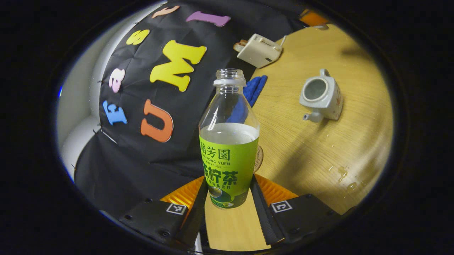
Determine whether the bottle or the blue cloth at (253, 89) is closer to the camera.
Comparing the bottle and the blue cloth at (253, 89), the smaller distance from the camera belongs to the bottle.
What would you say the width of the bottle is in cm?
A gripper closing on the bottle needs an opening of about 5.0 centimeters.
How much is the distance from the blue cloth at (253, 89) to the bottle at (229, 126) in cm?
Between the blue cloth at (253, 89) and the bottle at (229, 126), the distance is 39.9 centimeters.
